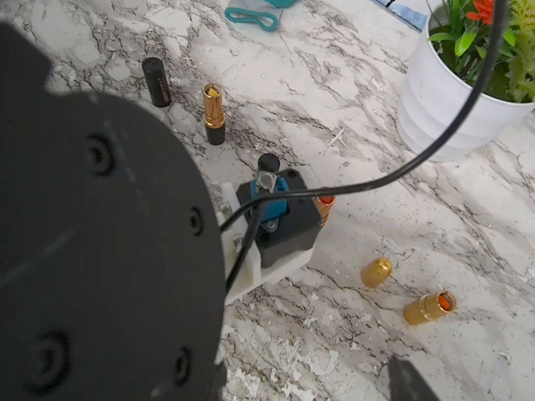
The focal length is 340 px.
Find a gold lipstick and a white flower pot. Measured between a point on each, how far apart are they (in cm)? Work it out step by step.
Gold lipstick: pixel (212, 92), depth ≈ 30.2 cm
White flower pot: pixel (435, 94), depth ≈ 30.8 cm
Difference across the image ≈ 20.0 cm
Depth difference = 30.8 − 30.2 = 0.6 cm
Straight-line distance = √(difference across the image² + depth difference²) = √(20.0² + 0.6²) = 20.0 cm
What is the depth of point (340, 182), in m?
0.356
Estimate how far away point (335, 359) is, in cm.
27.9
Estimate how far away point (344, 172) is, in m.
0.364
